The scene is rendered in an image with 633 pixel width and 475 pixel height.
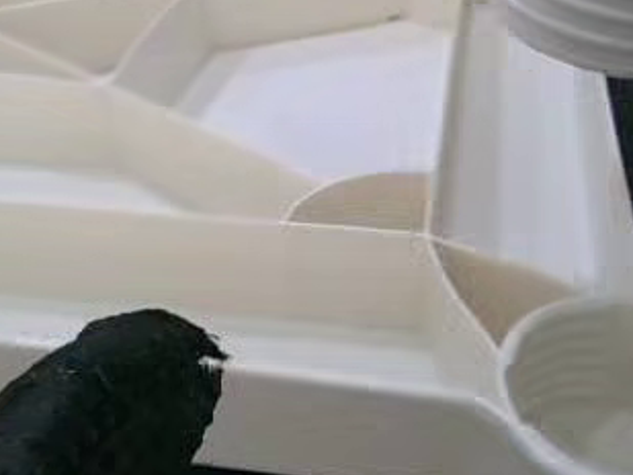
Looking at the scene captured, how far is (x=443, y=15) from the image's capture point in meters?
0.38

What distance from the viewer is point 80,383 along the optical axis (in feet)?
0.26

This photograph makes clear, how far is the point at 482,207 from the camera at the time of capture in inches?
10.12

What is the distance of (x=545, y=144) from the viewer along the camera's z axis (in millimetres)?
290

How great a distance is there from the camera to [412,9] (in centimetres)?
38.4

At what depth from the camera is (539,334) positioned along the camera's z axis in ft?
0.58

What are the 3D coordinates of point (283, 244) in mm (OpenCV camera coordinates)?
(-8, 2, 211)

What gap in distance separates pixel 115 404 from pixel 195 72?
0.28 meters

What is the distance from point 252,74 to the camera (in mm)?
346

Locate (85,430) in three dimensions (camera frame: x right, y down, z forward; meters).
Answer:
(-0.020, 0.017, 0.072)

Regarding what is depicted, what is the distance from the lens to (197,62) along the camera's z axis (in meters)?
0.35

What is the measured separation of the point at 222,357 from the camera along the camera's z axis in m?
0.10

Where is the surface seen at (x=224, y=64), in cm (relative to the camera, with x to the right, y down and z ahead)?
(-3.8, -7.2, 35.4)
